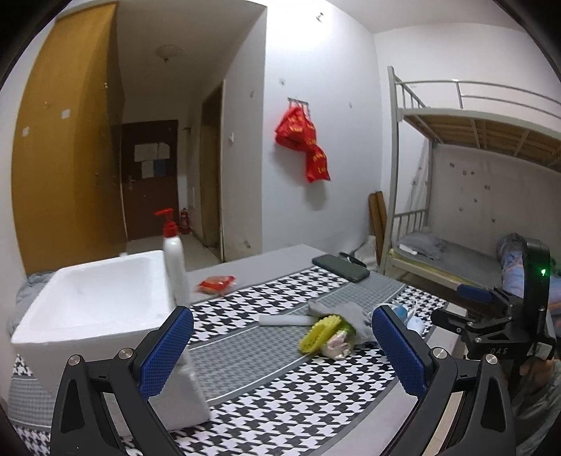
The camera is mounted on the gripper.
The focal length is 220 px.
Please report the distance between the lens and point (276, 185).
~1507 millimetres
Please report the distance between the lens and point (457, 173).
~1536 millimetres
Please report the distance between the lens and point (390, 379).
~234 millimetres
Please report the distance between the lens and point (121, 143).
~2550 millimetres
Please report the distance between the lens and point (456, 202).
~1608 millimetres
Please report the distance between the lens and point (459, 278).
~1022 millimetres
